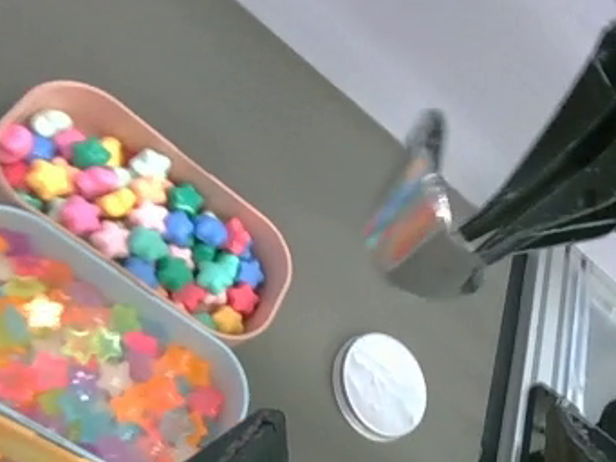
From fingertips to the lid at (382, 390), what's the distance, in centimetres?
40.5
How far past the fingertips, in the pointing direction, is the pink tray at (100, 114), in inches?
12.1
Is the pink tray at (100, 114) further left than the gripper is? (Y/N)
Y
